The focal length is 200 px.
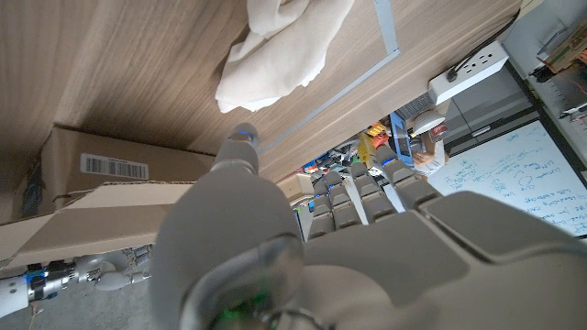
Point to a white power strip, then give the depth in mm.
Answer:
(468, 68), 471 mm

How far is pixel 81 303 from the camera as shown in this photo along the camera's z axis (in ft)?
2.610

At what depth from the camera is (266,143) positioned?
19.84 inches

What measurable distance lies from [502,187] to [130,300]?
2434 millimetres

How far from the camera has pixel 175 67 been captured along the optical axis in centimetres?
24.2

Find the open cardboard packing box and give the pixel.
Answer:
(92, 183)

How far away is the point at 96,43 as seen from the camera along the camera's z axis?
19.4 cm

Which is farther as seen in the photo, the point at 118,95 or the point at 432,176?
the point at 432,176

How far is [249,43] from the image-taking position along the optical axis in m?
0.223

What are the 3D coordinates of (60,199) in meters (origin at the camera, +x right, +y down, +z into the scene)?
(-0.257, 0.025, 0.224)

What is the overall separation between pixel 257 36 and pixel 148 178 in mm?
249

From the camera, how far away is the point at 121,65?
0.219m

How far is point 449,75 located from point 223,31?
0.515 metres

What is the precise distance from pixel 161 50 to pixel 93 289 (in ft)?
3.523

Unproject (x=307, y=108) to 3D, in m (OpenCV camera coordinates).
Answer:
(0.028, -0.129, 0.430)

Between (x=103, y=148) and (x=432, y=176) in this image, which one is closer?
(x=103, y=148)

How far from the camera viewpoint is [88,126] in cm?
27.1

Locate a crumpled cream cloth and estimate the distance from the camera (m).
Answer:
(285, 46), 0.207 m

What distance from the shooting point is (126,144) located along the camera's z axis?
1.004ft

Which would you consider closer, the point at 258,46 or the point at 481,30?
the point at 258,46
